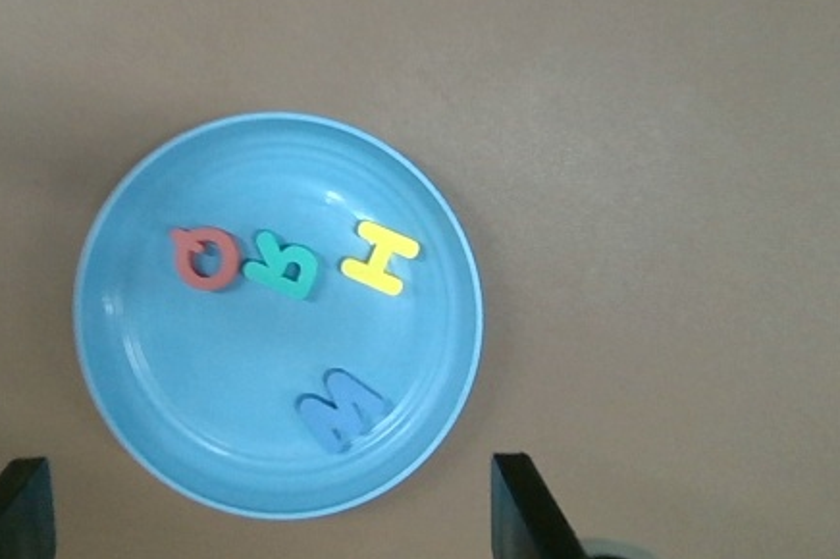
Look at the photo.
Question: Is the gripper going to be short of the blue plate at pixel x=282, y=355 even after moving 11 inches in the direction it points? Format: JSON
Answer: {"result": false}

